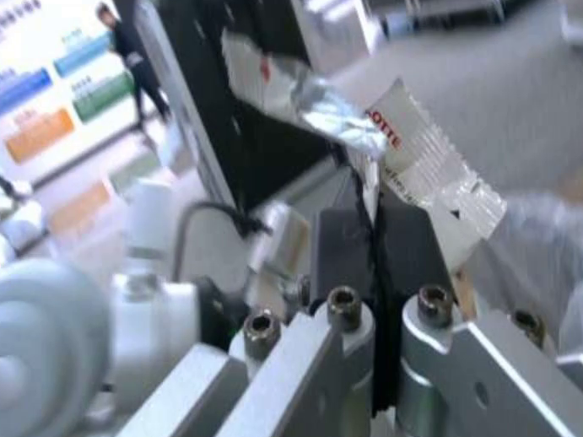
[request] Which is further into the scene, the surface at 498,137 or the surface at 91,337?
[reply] surface at 498,137
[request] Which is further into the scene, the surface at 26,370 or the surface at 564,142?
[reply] surface at 564,142
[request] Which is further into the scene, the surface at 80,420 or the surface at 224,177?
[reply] surface at 224,177
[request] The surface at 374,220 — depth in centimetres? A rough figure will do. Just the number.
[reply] 12
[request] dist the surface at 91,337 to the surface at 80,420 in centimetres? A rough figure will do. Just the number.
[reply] 4
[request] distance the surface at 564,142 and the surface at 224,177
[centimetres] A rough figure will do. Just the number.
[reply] 103
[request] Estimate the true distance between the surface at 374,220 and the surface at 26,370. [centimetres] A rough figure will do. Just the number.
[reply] 20
